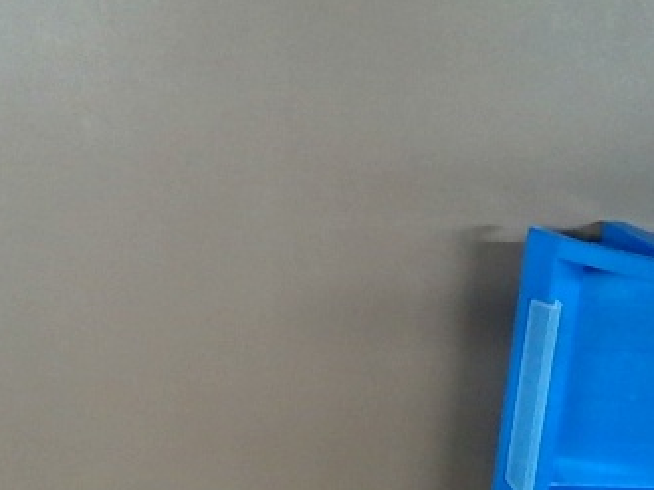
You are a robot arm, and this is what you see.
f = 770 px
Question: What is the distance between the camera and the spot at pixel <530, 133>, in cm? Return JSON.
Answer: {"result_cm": 58.5}

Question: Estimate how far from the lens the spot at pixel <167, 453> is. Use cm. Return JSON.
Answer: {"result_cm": 61.6}

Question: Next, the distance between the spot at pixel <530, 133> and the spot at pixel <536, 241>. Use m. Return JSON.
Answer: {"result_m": 0.081}

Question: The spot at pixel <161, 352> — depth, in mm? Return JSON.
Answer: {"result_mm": 598}

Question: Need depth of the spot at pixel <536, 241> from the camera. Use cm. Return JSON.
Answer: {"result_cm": 56.5}

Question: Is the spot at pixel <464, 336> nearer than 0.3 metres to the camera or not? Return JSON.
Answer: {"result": false}

